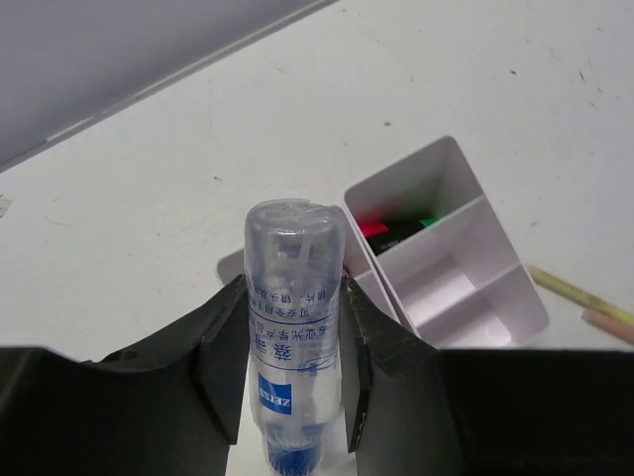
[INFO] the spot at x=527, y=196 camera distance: 396 mm
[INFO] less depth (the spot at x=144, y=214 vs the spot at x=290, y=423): the spot at x=290, y=423
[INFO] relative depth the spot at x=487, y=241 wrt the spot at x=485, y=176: -107 mm
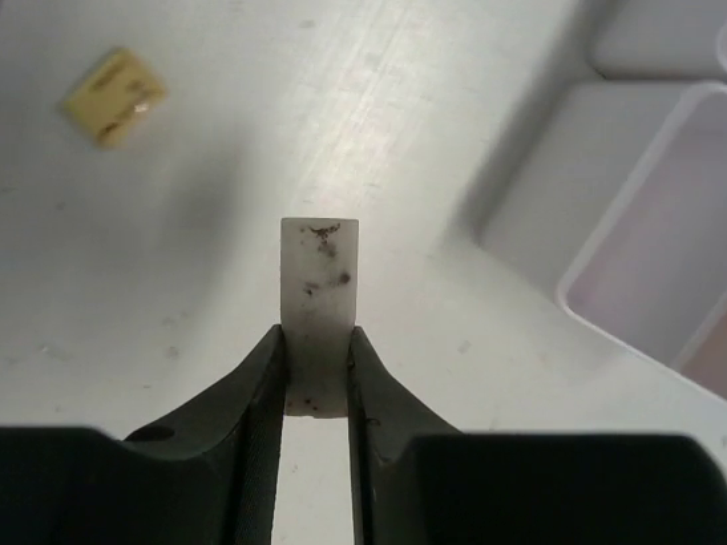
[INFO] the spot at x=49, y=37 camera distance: 185 mm
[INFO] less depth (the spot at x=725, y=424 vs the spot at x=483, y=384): the spot at x=483, y=384
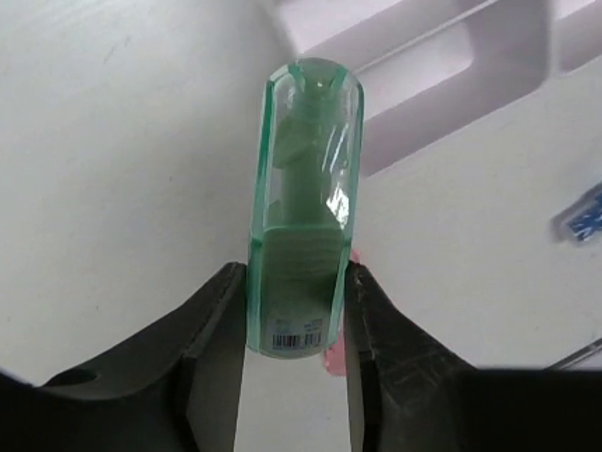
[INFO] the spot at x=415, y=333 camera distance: 95 mm
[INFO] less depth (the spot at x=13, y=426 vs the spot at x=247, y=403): the spot at x=13, y=426
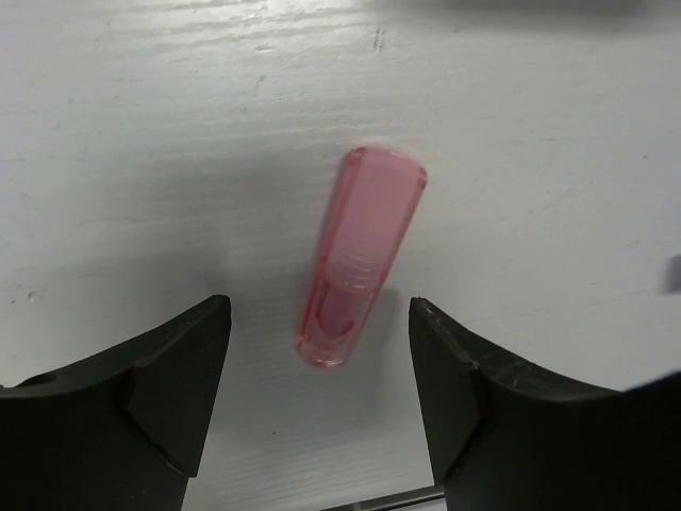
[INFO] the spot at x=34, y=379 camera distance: 76 mm
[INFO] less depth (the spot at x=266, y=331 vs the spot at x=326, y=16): the spot at x=326, y=16
